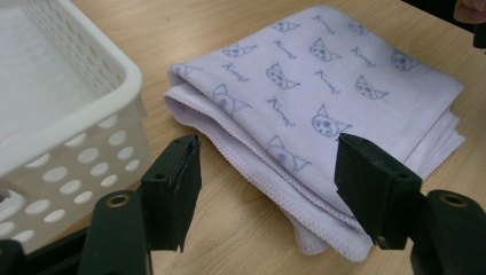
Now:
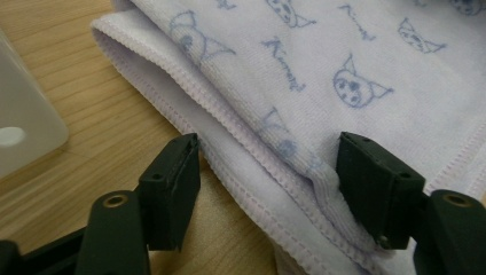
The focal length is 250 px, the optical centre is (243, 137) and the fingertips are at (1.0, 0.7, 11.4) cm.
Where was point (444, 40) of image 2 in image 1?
[387, 89]
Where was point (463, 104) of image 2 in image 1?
[398, 131]
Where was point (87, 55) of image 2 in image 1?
[155, 112]
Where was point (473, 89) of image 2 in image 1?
[405, 121]
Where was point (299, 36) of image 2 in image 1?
[289, 94]
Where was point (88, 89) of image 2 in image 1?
[159, 135]
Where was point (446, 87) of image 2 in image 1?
[387, 121]
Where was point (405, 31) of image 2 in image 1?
[360, 85]
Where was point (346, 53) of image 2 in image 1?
[320, 103]
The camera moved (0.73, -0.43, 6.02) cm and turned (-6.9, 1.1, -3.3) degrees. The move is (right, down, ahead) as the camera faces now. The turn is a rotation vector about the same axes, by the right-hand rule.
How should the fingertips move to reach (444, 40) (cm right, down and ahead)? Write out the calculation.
Match in image 1: (387, 89)
Lens distortion: small
Corrected for the turn = (387, 89) rotated by (6.9, -1.1, 3.3) degrees = (388, 66)
Parallax in x = 388 - 444 = -56 px
Pixels from centre = 388 - 243 = 145 px
Depth = (focal length × move right - pixels from centre × move ahead) / parallax = (250 × 0.73 - 145 × 6.02) / (-56) = (182.5 - 872.9) / (-56) = -690.4 / (-56) = 12.3 cm
Right of the camera = (x - centre x) × depth / focal length = (444 - 243) × 12.3 / 250 = 9.9 cm
Down from the camera = (y - centre y) × depth / focal length = (40 - 137) × 12.3 / 250 = -4.8 cm
From the fingertips = (right, down, depth) - fingertips = (9.9, -4.8, 12.3) - (1.0, 0.7, 11.4) = (8.9, -5.5, 0.9) cm
If I closed now, would that point be between the fingertips? no
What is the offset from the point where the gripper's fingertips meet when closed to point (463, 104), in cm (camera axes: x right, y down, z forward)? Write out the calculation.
Match in image 1: (398, 131)
Lens distortion: small
Corrected for the turn = (398, 131) rotated by (6.9, -1.1, 3.3) degrees = (394, 110)
Parallax in x = 394 - 463 = -69 px
Pixels from centre = 394 - 243 = 151 px
Depth = (focal length × move right - pixels from centre × move ahead) / parallax = (250 × 0.73 - 151 × 6.02) / (-69) = (182.5 - 909.02) / (-69) = -726.52 / (-69) = 10.5 cm
Right of the camera ≈ 9.4 cm
Down from the camera ≈ -1.4 cm
From the fingertips = (right, down, depth) - fingertips = (9.4, -1.4, 10.5) - (1.0, 0.7, 11.4) = (8.4, -2.1, -0.9) cm
If I closed now, would that point be between the fingertips? no
